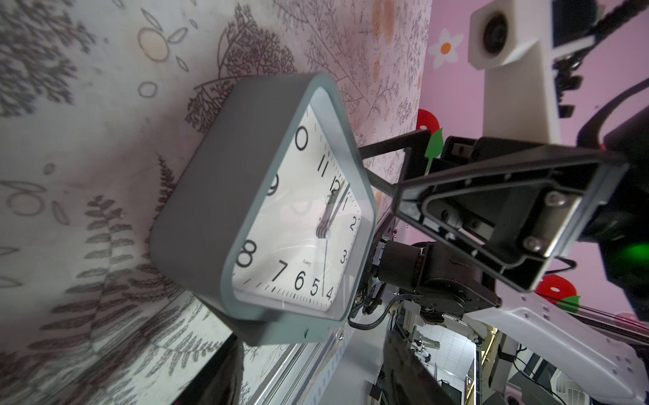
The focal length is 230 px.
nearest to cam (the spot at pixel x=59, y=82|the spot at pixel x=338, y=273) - The spot at pixel x=59, y=82
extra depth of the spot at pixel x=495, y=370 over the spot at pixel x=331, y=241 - 419 millimeters
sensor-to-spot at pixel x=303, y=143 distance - 97 millimeters
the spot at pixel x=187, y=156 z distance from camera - 92 millimeters
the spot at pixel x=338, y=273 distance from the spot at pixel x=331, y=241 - 27 millimeters
